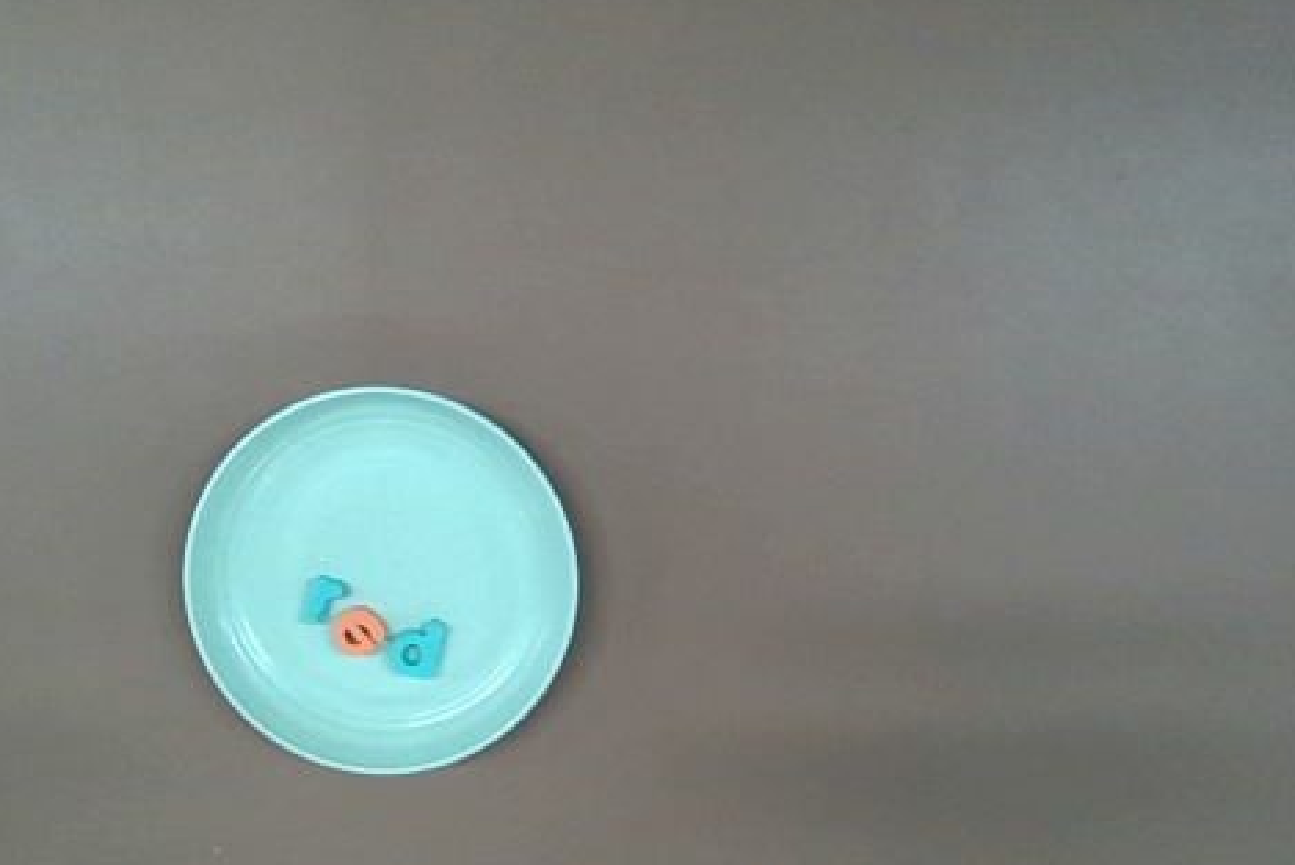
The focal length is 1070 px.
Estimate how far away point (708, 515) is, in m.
0.56
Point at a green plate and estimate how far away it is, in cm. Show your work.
Position in the image: (258, 650)
Opposite edges: (183, 580), (581, 580)
Apparent size = 581 - 183 = 398 px
Real size ≈ 20.2 cm
Depth = focal length × real size / apparent size = 1070 × 20.2 / 398 = 54.3 cm
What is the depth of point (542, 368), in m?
0.55
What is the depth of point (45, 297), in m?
0.55
